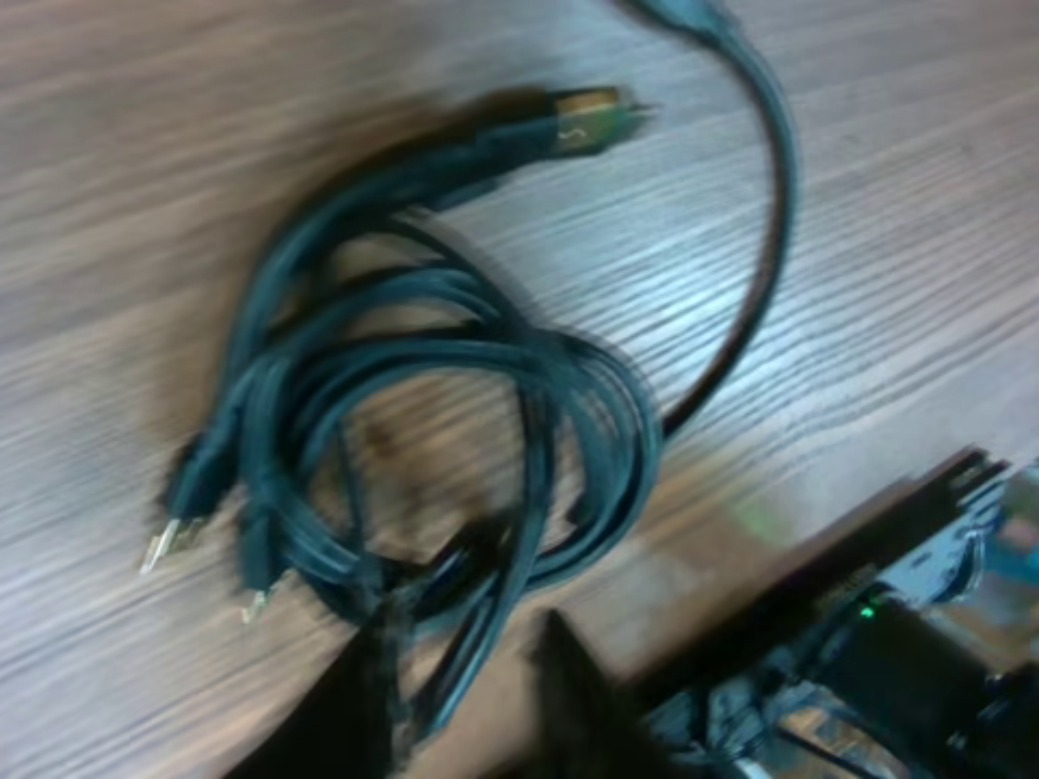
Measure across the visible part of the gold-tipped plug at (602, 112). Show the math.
True span ≈ 1.7 cm
Endpoints: (602, 87), (604, 150)
Span in pixels = sqrt((604 - 602)^2 + (150 - 87)^2) = 63 px
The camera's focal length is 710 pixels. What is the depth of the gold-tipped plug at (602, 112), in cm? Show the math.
Distance from the camera = focal length * true span / span in pixels = 710 * 1.7 / 63 = 19.2 cm
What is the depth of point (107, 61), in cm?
13.6
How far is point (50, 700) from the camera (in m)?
0.195
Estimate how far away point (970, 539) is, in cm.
41.2
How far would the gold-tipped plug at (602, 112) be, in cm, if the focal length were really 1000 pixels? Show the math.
Distance from the camera = focal length * true span / span in pixels = 1000 * 1.7 / 63 = 27.0 cm
